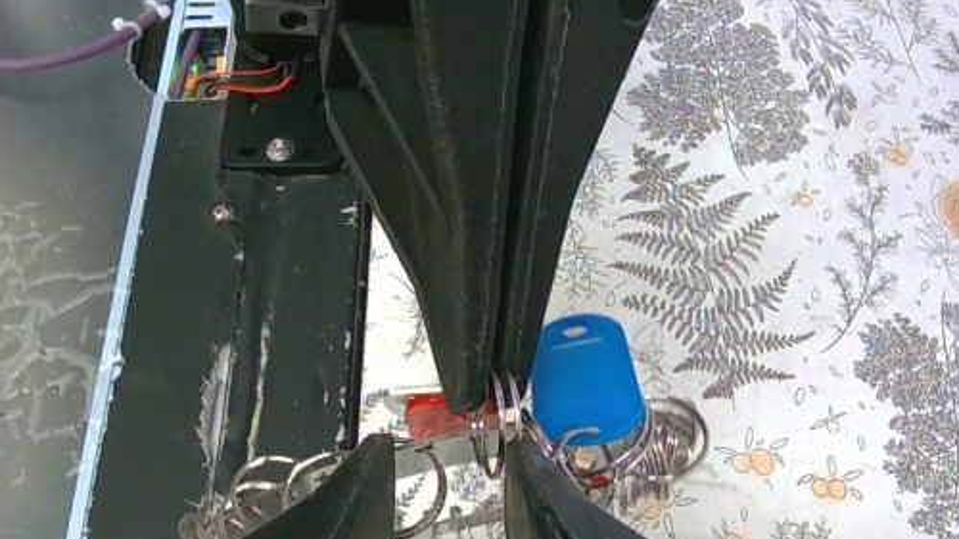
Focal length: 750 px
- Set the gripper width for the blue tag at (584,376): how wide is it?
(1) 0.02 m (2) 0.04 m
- 1
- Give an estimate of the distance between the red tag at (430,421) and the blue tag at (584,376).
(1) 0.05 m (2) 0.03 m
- 2
